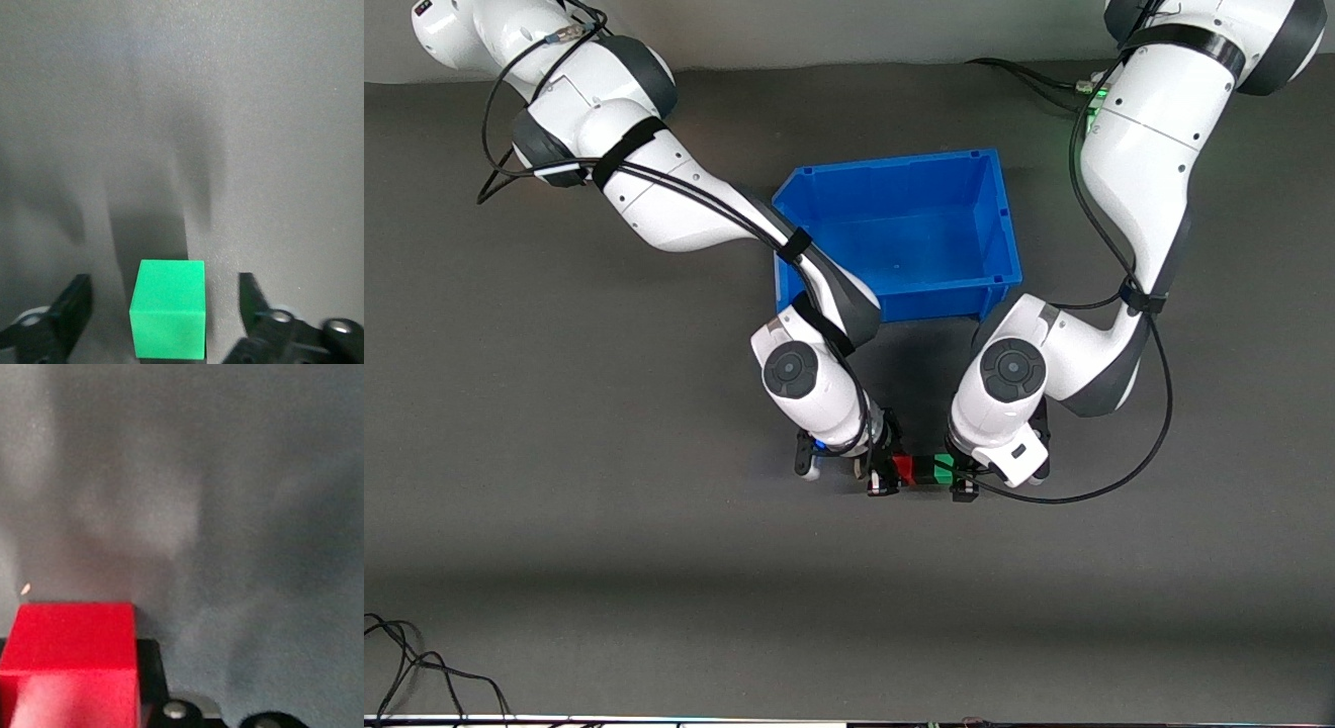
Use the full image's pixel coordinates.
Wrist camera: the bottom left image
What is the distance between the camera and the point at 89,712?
about 13.0 cm

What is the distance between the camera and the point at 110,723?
about 13.2 cm

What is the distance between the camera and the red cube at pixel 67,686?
about 12.7 cm

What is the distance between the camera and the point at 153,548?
about 14.8 cm

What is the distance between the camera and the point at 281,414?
about 12.5 cm

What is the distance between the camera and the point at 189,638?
about 16.7 cm

